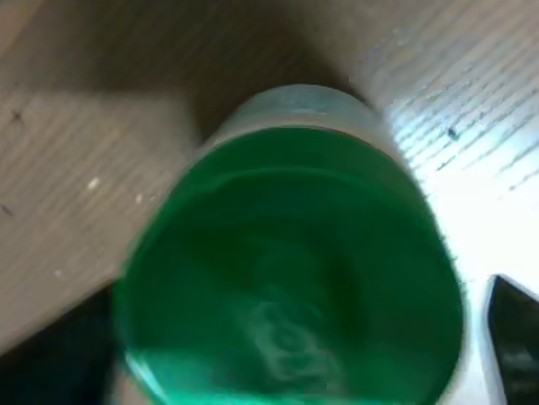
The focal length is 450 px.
Is the small green-topped container at [291, 292] less than 4 cm from the gripper's fingertips? Return a boolean.

True

